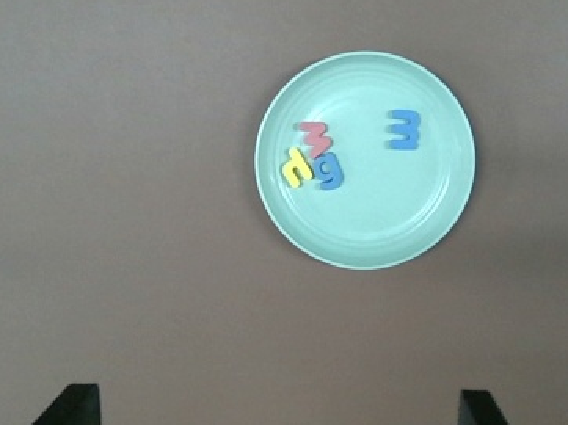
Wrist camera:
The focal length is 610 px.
1. Not the length, the width: how wide is the round pale green plate?
A. 19.9 cm
B. 29.3 cm
A
